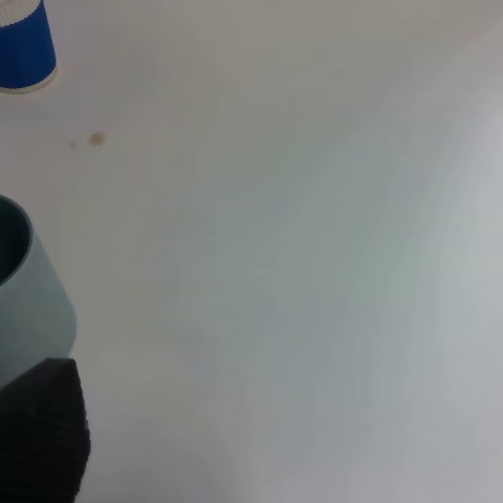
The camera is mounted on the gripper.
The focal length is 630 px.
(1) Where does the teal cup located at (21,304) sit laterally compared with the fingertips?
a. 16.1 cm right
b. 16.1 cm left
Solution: b.
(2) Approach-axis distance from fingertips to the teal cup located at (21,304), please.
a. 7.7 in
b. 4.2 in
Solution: a.
